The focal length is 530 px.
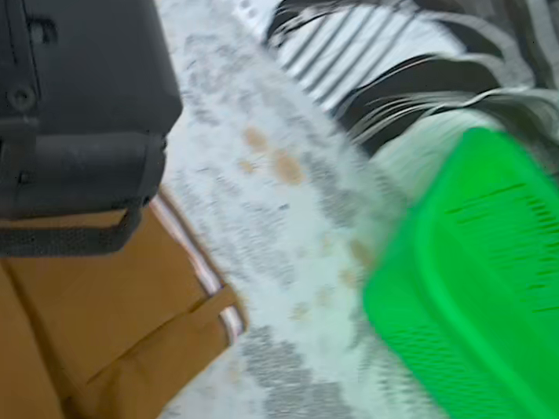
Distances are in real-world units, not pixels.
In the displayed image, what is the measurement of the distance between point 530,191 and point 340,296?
0.769 ft

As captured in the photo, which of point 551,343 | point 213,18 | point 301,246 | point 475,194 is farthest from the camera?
point 551,343

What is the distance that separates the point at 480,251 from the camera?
69.2 cm

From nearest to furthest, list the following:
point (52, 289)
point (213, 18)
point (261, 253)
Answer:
1. point (52, 289)
2. point (261, 253)
3. point (213, 18)

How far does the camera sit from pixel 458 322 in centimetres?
45.3

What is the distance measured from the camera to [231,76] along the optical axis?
1.903ft

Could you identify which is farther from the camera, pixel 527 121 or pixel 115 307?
pixel 527 121

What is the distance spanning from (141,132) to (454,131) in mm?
561

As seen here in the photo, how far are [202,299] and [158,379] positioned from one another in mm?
63

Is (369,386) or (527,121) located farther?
(527,121)

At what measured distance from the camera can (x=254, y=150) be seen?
55.0 cm

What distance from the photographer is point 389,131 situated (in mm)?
691

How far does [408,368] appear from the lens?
21.35 inches

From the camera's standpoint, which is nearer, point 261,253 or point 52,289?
point 52,289

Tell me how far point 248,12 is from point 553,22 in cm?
28.9

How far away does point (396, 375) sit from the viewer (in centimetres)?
53.7

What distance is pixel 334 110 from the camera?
0.696 m

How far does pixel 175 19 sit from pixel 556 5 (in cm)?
34.1

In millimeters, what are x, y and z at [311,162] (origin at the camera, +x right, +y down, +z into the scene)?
(26, -45, 601)

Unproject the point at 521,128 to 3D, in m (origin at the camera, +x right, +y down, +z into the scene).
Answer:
(0.227, -0.075, 0.650)

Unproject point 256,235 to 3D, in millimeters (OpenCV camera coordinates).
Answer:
(-25, 22, 500)

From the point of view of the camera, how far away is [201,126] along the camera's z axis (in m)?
0.517

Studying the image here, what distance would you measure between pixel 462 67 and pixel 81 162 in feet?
1.806
